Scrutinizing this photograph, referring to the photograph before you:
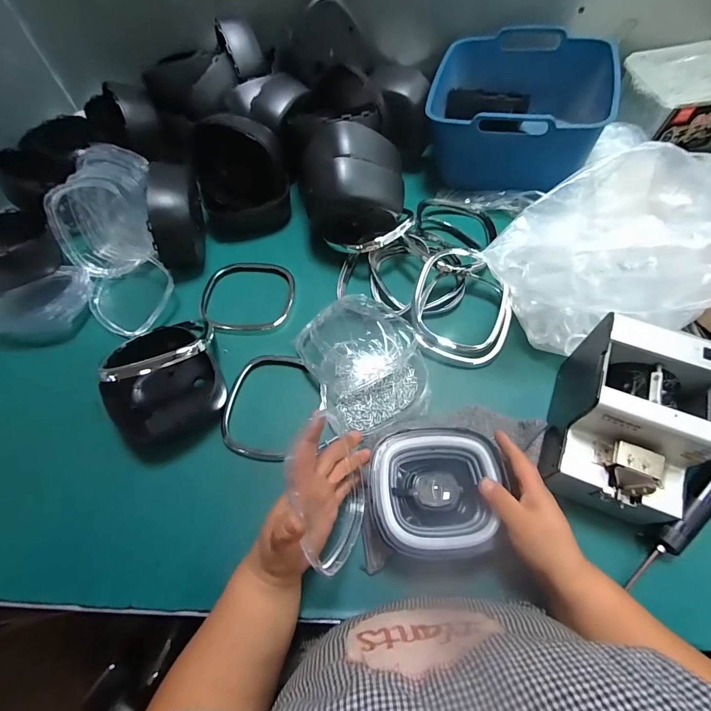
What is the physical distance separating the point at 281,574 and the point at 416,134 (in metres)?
0.748

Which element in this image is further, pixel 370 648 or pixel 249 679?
pixel 249 679

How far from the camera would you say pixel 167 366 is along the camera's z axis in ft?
1.888

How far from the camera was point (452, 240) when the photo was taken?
0.665 m

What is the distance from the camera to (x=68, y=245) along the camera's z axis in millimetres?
665

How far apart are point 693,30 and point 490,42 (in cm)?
73.2

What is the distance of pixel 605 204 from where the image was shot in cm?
47.6

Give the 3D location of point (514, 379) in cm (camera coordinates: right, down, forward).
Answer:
(22.9, 3.6, 53.7)

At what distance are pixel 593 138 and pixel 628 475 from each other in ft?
1.711

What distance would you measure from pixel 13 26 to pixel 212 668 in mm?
1207

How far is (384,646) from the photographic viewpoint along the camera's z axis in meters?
0.290

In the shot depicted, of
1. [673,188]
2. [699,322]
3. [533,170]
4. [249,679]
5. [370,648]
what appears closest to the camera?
[370,648]

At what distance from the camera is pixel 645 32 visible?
108.8 cm

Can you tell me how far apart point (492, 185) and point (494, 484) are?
1.774 feet

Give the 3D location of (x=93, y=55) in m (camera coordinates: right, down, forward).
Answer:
(-0.602, -0.689, 0.916)

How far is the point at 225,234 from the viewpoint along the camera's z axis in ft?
2.377

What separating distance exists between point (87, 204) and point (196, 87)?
0.291 metres

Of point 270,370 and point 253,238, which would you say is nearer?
point 270,370

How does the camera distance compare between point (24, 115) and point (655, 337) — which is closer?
point (655, 337)

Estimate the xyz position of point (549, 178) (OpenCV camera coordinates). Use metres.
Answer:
(0.335, -0.303, 0.651)

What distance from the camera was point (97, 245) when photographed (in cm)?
70.1

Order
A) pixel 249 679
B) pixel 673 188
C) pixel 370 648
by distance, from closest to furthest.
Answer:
1. pixel 370 648
2. pixel 249 679
3. pixel 673 188

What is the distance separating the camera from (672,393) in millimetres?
426
